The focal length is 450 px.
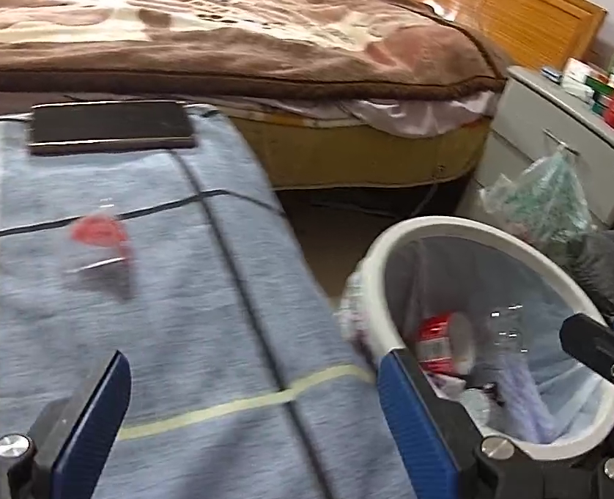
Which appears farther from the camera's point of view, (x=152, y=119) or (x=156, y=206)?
(x=152, y=119)

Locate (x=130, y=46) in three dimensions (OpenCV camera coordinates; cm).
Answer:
(-31.7, -37.5, 72.5)

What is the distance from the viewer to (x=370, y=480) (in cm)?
19.6

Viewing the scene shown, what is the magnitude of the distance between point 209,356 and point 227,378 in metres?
0.02

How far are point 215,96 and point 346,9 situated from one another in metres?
0.80

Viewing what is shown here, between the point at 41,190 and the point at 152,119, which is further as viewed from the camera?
the point at 152,119

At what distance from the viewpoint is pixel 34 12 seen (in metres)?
0.85

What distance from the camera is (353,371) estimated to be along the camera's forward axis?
245mm

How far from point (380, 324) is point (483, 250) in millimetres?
184

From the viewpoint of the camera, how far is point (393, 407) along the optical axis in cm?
10.6

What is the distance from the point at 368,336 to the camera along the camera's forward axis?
0.924 ft

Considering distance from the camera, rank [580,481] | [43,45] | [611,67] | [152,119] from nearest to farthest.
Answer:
[580,481] → [152,119] → [43,45] → [611,67]

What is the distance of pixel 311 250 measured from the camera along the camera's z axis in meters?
1.12

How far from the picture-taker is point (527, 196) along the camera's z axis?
86.4 centimetres

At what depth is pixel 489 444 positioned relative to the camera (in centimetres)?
8.0

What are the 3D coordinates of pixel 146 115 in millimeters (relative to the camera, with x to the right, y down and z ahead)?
(-152, -130, 402)

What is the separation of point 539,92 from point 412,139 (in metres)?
0.31

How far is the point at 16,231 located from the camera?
25.6 centimetres

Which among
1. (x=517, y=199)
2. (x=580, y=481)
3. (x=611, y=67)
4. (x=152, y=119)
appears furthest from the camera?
(x=611, y=67)

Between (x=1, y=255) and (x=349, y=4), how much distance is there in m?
1.39

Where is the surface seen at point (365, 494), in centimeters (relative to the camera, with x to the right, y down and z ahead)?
(3.0, 11.5, 19.0)

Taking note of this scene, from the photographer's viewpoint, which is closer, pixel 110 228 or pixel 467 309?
pixel 110 228

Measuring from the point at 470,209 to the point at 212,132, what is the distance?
823mm
